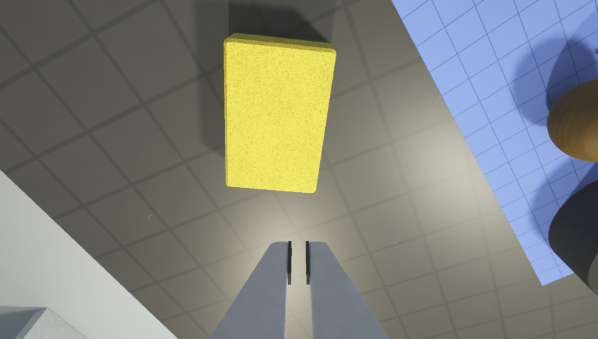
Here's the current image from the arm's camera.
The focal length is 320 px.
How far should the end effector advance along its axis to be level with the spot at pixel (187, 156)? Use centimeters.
Along where the gripper points, the separation between its tips and the spot at pixel (187, 156) is 14.4 cm.
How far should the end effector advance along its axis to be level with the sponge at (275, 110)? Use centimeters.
Along where the gripper points, the separation between its tips and the sponge at (275, 110) is 11.1 cm.
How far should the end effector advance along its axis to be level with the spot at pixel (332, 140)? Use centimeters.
Along where the gripper points, the separation between its tips and the spot at pixel (332, 140) is 14.5 cm.
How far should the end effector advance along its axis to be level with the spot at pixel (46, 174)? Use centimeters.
Along where the gripper points, the separation between its tips and the spot at pixel (46, 174) is 14.3 cm.
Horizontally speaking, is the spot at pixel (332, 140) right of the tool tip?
yes
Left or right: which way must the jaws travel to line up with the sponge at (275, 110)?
The sponge at (275, 110) is positioned to the gripper's left.
